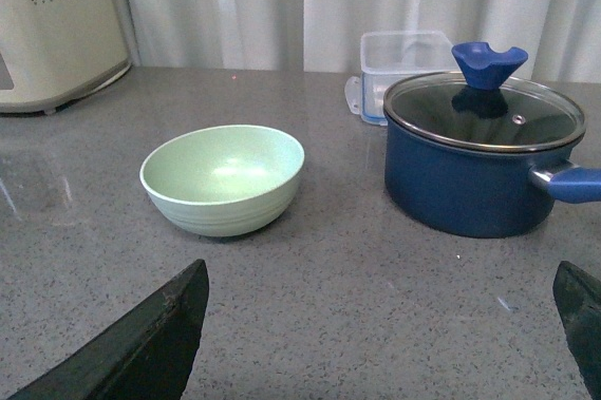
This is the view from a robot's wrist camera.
[INFO] estimated width of the green bowl at (219, 182): 0.123 m
[INFO] which farther the green bowl at (219, 182) or the long handle at (571, 183): the green bowl
[INFO] est. distance the long handle at (571, 183) to the green bowl at (219, 182): 0.299 m
